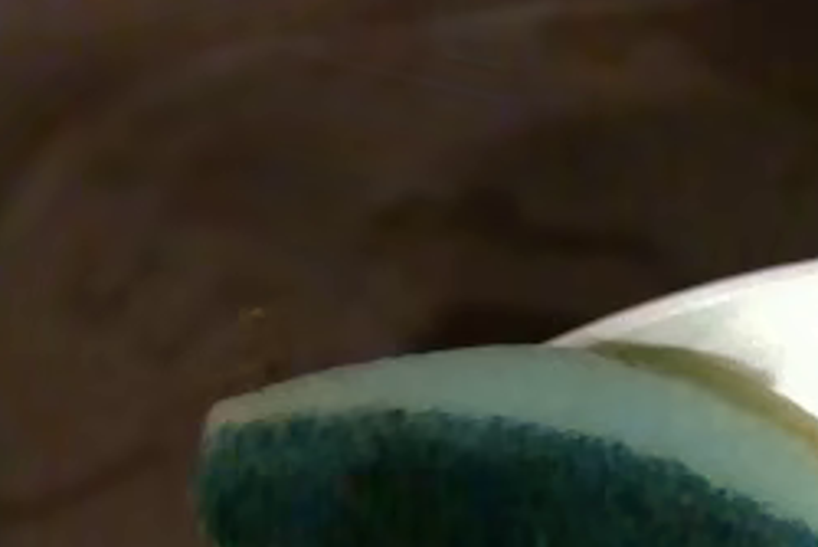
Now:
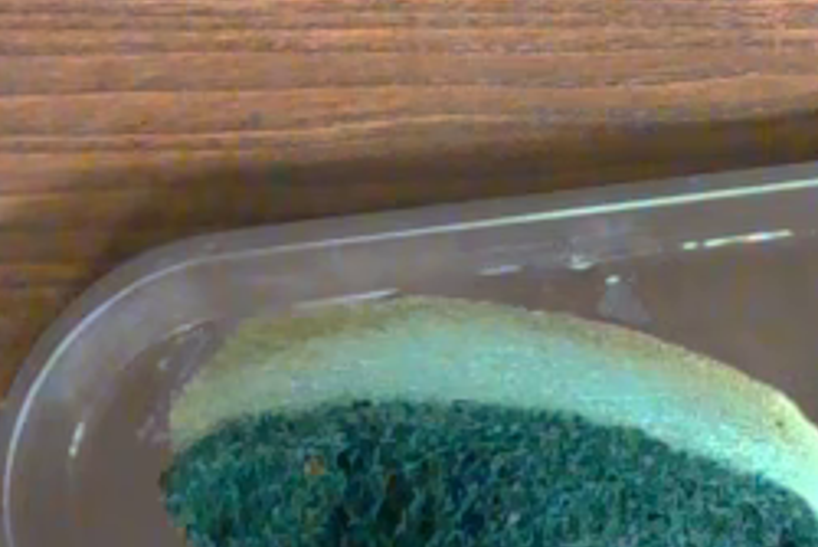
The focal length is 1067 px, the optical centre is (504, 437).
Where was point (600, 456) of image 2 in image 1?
moved
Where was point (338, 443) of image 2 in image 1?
moved
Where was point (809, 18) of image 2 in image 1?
out of view
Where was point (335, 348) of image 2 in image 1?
moved
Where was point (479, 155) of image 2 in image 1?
out of view
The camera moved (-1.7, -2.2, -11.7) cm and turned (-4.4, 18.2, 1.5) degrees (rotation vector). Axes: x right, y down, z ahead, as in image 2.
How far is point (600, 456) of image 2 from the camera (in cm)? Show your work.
In image 1: it moved, so can't triangulate
Estimated depth ≈ 8.1 cm
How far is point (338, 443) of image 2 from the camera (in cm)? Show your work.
In image 1: it moved, so can't triangulate
Estimated depth ≈ 8.0 cm
